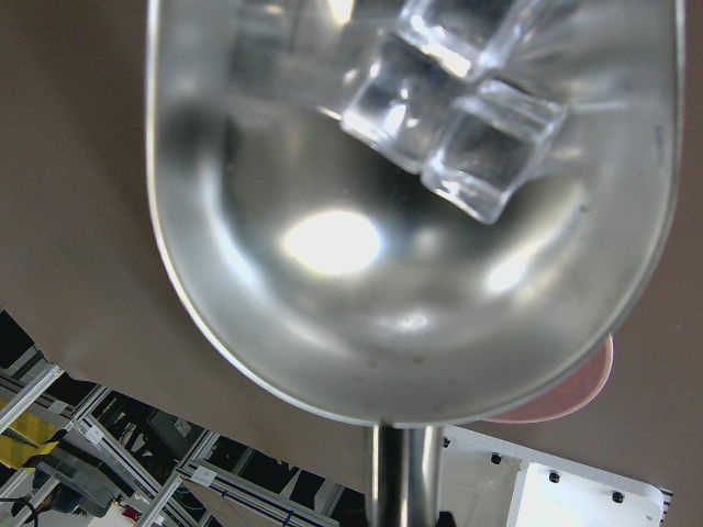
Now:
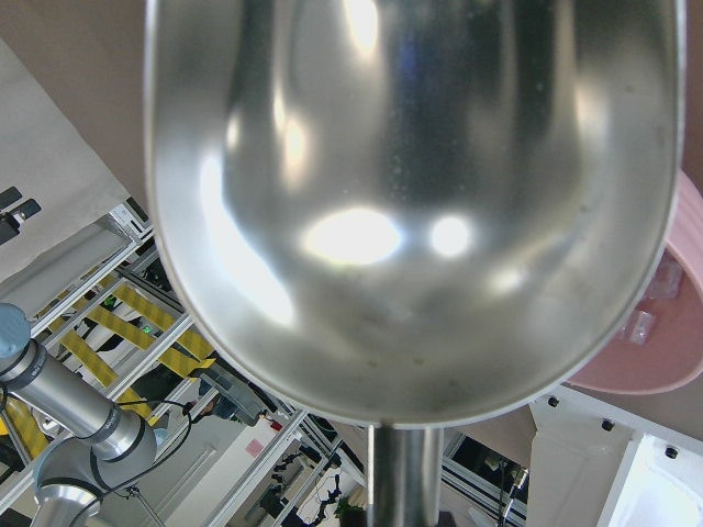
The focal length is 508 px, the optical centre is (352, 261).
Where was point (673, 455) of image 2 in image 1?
[556, 479]
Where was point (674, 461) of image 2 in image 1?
[557, 485]
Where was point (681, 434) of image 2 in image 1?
[562, 458]
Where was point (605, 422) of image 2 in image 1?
[494, 455]
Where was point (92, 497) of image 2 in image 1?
out of view
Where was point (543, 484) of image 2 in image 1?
out of view
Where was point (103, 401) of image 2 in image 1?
out of view
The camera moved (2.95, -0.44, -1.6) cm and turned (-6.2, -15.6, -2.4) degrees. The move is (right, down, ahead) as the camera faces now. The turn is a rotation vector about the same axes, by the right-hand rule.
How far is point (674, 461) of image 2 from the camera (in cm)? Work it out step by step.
Same point in image 1: (557, 485)
Lens distortion: small
Corrected for the turn = (557, 485) rotated by (6.2, 15.6, 2.4) degrees = (717, 464)
Disparity in x = 717 - 674 = 43 px
Pixels from centre = 717 - 352 = 365 px
Depth = (focal length · move right - pixels from centre · move ahead) / disparity = (508 · 2.95 - 365 · (-1.6)) / 43 = (1498.6 - (-584)) / 43 = 2082.6 / 43 = 48.4 cm
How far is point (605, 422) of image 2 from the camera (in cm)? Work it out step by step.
Same point in image 1: (494, 455)
Lens distortion: small
Corrected for the turn = (494, 455) rotated by (6.2, 15.6, 2.4) degrees = (642, 422)
Disparity in x = 642 - 605 = 37 px
Pixels from centre = 642 - 352 = 290 px
Depth = (focal length · move right - pixels from centre · move ahead) / disparity = (508 · 2.95 - 290 · (-1.6)) / 37 = (1498.6 - (-464)) / 37 = 1962.6 / 37 = 53.0 cm
